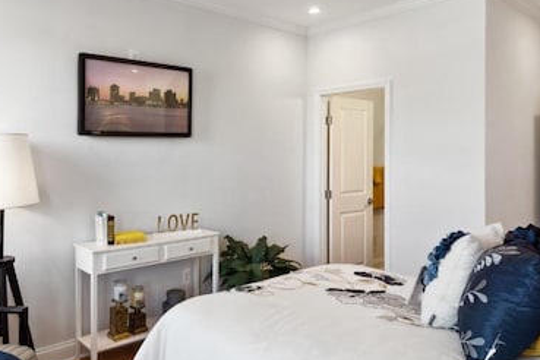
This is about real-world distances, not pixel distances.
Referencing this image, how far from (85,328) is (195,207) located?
4.02ft

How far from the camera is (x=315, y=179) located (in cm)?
458

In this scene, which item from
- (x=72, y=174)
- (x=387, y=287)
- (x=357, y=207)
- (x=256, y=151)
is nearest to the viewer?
(x=387, y=287)

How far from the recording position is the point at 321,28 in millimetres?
4450

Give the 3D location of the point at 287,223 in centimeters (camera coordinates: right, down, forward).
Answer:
(15, 42, 448)

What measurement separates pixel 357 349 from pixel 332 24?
3.45 m

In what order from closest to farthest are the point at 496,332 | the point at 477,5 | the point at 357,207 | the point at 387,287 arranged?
the point at 496,332, the point at 387,287, the point at 477,5, the point at 357,207

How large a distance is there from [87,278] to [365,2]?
10.0ft

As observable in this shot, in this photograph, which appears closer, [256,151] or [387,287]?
[387,287]

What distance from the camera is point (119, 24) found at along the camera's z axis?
3.14m

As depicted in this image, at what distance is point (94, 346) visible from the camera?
2777mm

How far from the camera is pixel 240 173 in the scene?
13.3 feet

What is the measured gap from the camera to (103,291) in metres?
3.13

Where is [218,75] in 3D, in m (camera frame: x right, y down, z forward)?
(-0.45, -0.89, 3.84)

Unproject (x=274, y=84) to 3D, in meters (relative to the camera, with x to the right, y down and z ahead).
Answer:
(0.02, -0.90, 4.30)

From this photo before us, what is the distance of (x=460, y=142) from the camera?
357 cm

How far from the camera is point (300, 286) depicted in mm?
2314

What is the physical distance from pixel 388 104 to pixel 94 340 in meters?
2.90

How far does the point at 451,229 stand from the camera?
3649mm

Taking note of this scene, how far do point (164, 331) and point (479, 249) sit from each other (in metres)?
1.23

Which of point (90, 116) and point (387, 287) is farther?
point (90, 116)

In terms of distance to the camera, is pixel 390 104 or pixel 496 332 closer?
pixel 496 332

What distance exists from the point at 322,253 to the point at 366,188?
1009 mm
